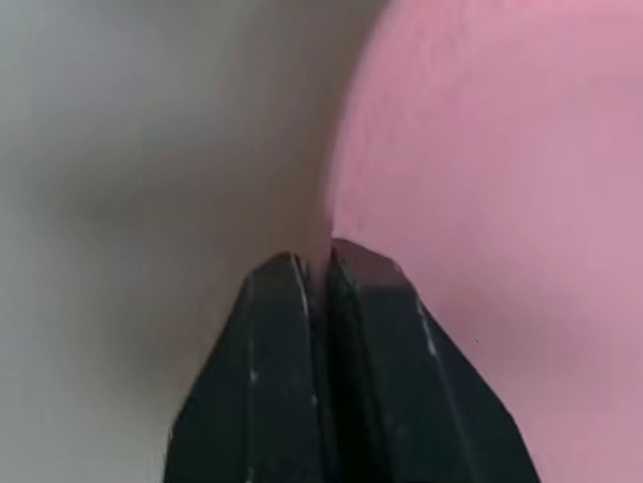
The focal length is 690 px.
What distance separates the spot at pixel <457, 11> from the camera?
Roughly 14.3 centimetres.

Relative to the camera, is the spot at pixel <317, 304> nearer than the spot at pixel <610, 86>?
Yep.

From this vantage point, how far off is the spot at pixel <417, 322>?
Roughly 7.6 centimetres.

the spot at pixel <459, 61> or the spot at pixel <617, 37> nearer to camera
The spot at pixel <459, 61>.

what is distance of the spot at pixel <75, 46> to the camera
Roughly 13.8 centimetres.

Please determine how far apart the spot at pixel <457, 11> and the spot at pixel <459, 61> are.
Roughly 1.1 centimetres.

